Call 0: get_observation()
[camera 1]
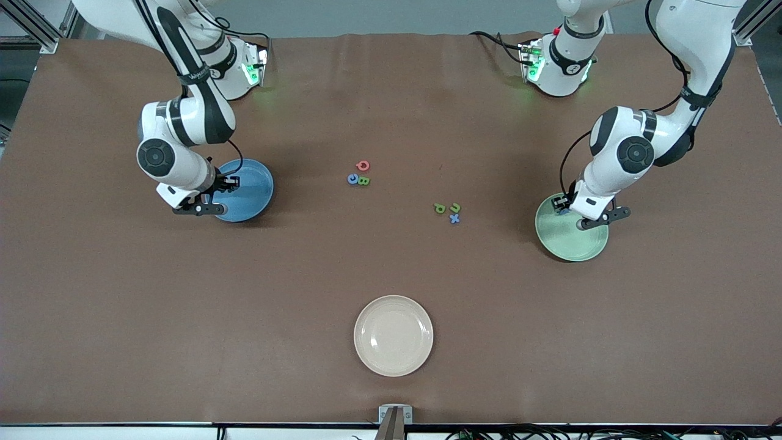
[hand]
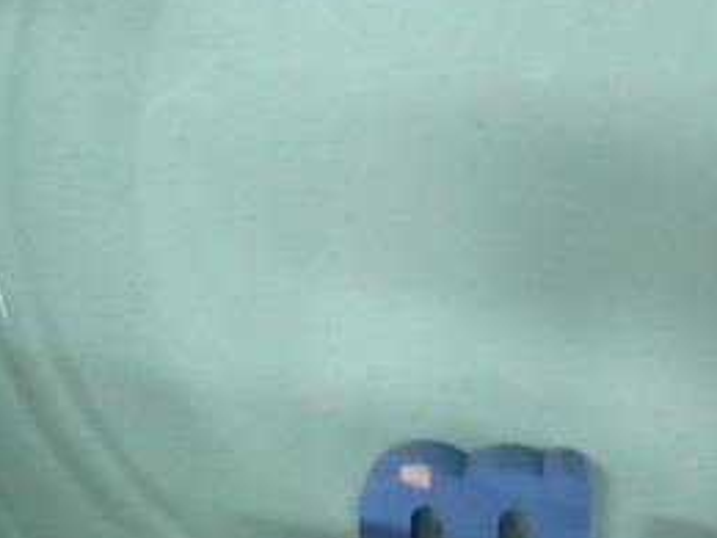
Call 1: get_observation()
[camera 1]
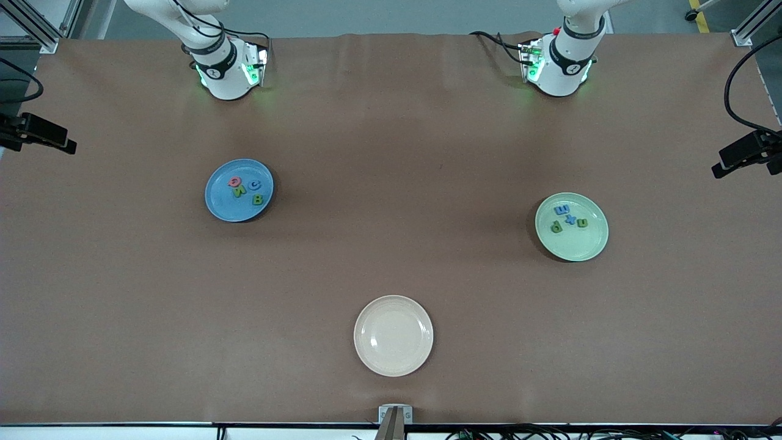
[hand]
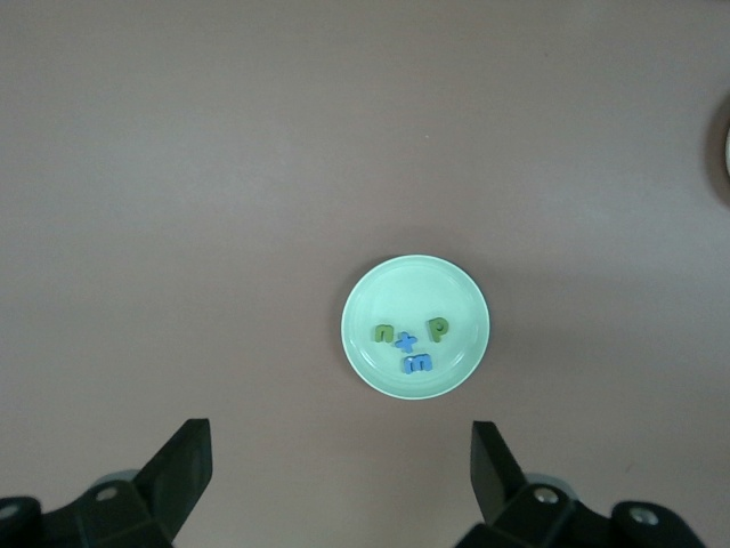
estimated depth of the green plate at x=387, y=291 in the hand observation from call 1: 61.1 cm
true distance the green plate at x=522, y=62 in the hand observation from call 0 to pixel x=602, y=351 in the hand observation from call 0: 4.6 cm
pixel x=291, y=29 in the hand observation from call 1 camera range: 56.7 cm
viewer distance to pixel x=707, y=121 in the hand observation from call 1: 59.3 cm
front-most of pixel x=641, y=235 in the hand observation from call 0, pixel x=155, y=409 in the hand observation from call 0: Pixel x=641, y=235 in the hand observation from call 0
